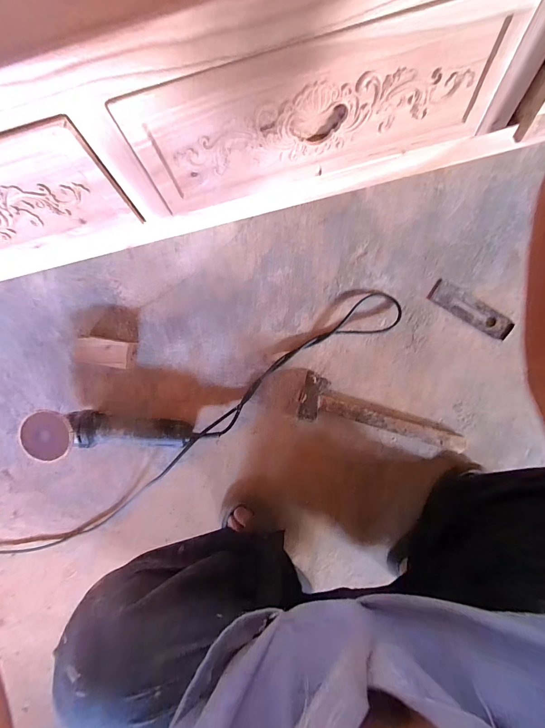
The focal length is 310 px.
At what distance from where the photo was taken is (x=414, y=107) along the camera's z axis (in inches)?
12.27

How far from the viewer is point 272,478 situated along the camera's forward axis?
2.084 ft

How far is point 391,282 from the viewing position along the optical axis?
59.2 centimetres

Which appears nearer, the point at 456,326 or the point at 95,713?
the point at 95,713

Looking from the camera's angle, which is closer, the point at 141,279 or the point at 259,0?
the point at 259,0

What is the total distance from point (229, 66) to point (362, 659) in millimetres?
444

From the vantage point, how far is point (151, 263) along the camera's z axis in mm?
618

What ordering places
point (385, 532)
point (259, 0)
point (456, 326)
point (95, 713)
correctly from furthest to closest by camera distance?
1. point (385, 532)
2. point (456, 326)
3. point (95, 713)
4. point (259, 0)

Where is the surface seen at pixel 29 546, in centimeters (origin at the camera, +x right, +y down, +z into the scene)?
(-55.2, 41.5, 71.1)

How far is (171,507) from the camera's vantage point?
670 millimetres

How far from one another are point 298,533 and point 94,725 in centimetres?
44.2

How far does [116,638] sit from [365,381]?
1.680ft

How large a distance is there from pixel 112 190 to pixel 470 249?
1.889 ft

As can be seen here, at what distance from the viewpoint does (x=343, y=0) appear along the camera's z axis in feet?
0.73

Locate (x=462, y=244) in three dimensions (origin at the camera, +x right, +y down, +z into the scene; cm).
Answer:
(34.4, -21.6, 56.6)

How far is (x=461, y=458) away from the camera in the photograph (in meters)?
0.59

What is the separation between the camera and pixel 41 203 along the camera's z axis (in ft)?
1.11

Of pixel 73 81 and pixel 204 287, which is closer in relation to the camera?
pixel 73 81

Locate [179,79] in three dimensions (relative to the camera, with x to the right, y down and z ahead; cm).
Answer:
(-7.6, -23.1, 25.5)

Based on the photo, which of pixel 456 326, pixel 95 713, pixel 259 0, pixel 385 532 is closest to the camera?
pixel 259 0

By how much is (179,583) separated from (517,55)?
60.6cm

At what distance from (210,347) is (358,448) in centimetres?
36.2

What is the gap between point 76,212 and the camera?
0.36m
